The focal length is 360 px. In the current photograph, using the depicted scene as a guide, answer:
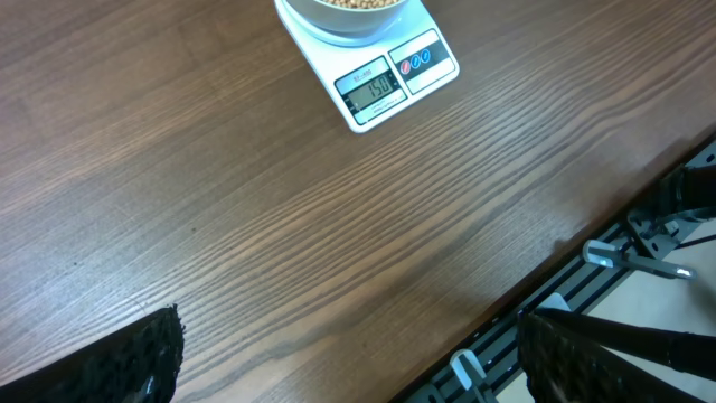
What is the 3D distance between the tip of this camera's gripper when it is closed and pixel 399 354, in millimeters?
316

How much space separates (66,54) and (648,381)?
488 millimetres

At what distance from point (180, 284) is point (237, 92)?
205 millimetres

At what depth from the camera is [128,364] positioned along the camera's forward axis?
0.243 ft

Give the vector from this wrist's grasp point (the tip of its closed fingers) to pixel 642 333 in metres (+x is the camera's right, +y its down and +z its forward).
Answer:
(0.225, 0.069, 0.187)

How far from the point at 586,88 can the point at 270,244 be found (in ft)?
1.447

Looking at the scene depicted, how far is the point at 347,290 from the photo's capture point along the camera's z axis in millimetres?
380

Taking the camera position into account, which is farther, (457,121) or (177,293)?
(457,121)

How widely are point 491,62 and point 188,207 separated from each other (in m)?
0.388

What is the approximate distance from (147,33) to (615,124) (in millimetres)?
569

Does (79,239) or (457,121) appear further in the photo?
(457,121)

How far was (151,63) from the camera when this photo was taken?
373 mm

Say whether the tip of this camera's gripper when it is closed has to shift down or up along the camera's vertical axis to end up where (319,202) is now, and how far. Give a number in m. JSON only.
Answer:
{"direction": "up", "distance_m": 0.034}

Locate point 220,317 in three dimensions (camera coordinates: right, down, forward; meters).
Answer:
(-0.135, 0.113, 0.354)

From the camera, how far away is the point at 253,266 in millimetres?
366

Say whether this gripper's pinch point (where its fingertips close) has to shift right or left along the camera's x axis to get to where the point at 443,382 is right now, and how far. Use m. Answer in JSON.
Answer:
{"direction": "right", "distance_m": 0.086}

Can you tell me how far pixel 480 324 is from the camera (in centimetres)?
40.1

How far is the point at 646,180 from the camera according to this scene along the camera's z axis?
0.465m

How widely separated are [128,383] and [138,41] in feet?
1.326

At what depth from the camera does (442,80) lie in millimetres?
414

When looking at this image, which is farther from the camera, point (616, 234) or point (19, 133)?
point (616, 234)

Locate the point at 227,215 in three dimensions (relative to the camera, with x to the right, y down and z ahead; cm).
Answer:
(-13.3, 1.3, 36.7)

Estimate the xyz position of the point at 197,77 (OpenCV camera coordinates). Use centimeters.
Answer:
(-17.0, -13.1, 38.0)

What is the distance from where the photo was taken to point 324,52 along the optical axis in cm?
38.4

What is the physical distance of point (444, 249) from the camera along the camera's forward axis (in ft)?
1.327
